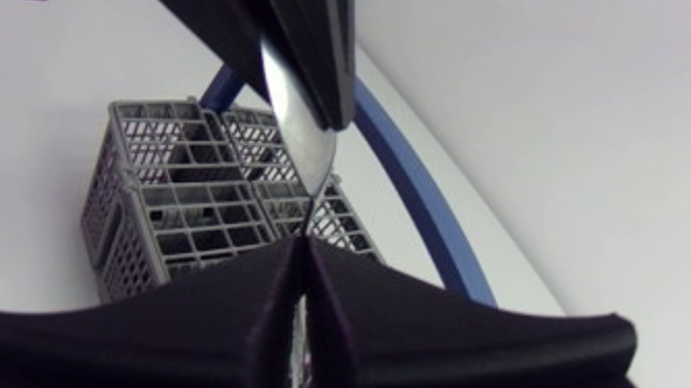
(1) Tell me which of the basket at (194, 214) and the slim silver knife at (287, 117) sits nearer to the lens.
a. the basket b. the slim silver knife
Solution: b
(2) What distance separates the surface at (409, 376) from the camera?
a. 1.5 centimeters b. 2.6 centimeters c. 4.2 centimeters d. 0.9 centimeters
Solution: c
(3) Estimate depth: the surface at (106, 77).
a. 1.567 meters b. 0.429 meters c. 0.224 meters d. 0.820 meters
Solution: b
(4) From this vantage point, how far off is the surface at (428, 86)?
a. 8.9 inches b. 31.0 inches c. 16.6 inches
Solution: b
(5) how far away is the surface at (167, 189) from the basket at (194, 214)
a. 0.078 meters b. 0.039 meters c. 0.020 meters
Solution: c
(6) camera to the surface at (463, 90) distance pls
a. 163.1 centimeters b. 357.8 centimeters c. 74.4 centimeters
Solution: c
